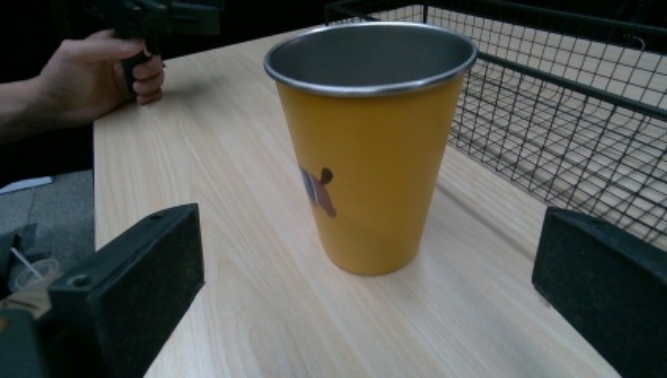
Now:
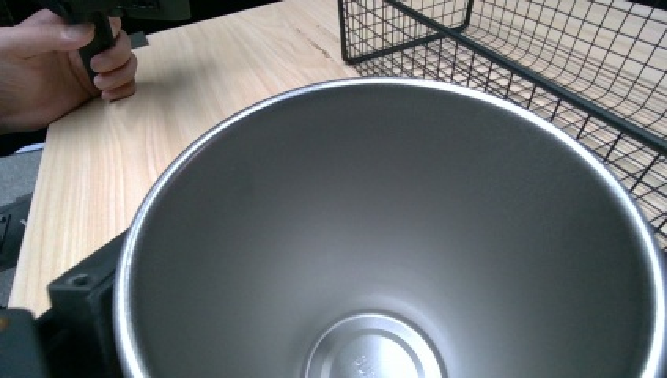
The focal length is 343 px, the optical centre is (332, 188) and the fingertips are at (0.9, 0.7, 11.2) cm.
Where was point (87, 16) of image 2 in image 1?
[147, 30]
